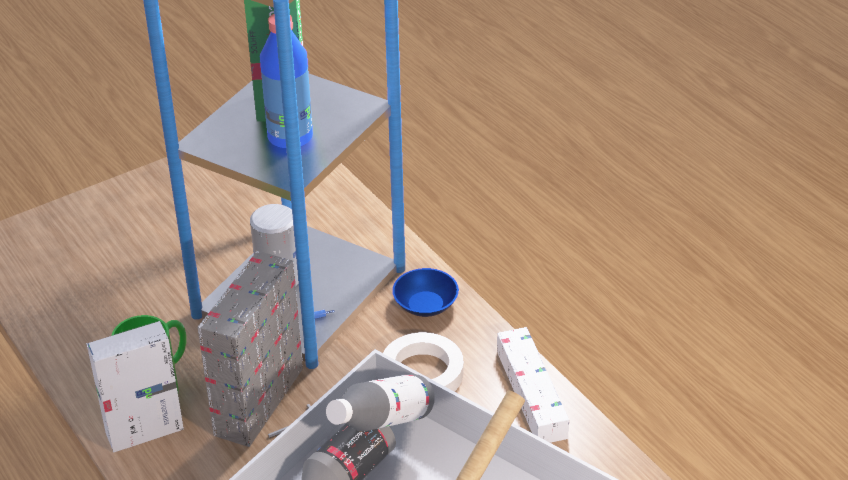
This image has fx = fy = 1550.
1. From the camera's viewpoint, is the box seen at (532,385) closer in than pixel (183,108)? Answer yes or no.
Yes
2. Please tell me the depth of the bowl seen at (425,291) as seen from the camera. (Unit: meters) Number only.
2.30
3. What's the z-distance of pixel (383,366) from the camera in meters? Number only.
2.11
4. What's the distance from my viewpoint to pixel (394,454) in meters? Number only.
2.06
